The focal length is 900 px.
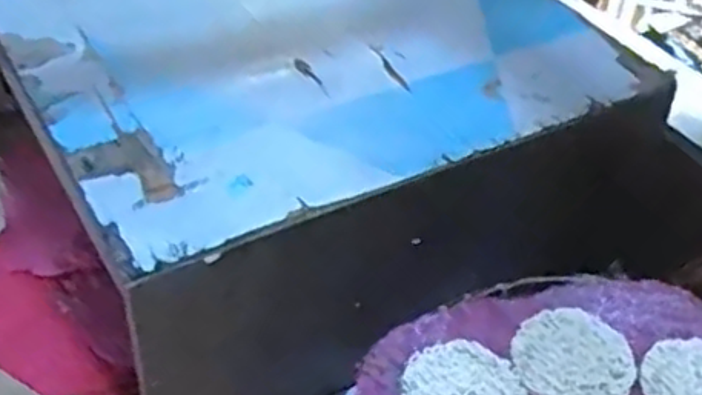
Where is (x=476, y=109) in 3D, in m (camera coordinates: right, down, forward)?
(0.111, -0.077, 0.786)

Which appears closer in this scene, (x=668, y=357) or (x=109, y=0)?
(x=668, y=357)

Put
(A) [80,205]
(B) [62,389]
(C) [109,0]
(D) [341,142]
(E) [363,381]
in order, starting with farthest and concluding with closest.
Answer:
(C) [109,0], (B) [62,389], (D) [341,142], (A) [80,205], (E) [363,381]

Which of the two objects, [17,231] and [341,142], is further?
[17,231]

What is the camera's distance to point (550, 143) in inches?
29.03

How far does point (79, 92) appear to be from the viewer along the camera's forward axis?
2.532ft

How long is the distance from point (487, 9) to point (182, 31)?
0.327 meters

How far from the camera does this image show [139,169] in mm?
698

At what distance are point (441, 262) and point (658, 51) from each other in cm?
55.2

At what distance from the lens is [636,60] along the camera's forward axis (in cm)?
82.9

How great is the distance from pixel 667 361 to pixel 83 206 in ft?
1.406

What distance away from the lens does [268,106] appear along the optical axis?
770mm

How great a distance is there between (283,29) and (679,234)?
0.418 metres

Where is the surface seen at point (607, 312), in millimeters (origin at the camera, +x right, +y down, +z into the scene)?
(184, 83, 646)

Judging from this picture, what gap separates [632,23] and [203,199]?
73.9cm

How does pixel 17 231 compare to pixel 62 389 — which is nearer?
pixel 62 389

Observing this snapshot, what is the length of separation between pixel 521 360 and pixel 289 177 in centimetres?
22.2

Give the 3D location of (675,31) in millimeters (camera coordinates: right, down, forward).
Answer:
(420, -215, 1162)

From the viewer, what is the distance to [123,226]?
2.126 ft

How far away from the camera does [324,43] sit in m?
0.886

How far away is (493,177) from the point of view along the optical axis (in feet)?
2.416

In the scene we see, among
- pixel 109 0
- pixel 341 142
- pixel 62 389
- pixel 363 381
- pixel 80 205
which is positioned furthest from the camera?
pixel 109 0

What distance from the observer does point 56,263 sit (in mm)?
911
